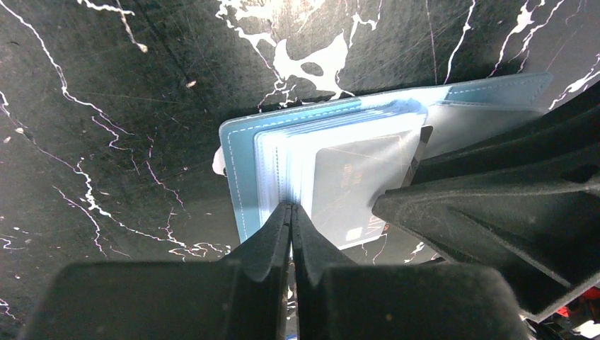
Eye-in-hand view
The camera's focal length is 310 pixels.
the depth at the spot at pixel (140, 191)?
A) 1.6 inches B) 5.0 inches C) 0.9 inches D) 2.9 inches
Answer: B
Would the spot at pixel (383, 295) be more than 0.5 inches from the camera in this shot?
A) No B) Yes
Answer: B
What's the z-distance of the spot at pixel (28, 82) from the camera?
A) 3.4 inches B) 2.2 inches
Answer: A
Distance of the spot at pixel (221, 83) relative to the spot at pixel (140, 191)?
A) 1.5 inches B) 2.3 inches
Answer: B
Between the spot at pixel (383, 295) and the spot at pixel (28, 82), what's the distance?
A) 4.3 inches B) 7.0 inches C) 2.6 inches D) 1.6 inches
Answer: A
Give me the depth of the spot at pixel (292, 14).
A) 3.8 inches B) 2.1 inches C) 11.8 inches D) 6.7 inches
Answer: A
Tell me the distance from the viewpoint to the spot at pixel (349, 67).
A) 2.7 inches B) 4.6 inches C) 7.9 inches
Answer: B
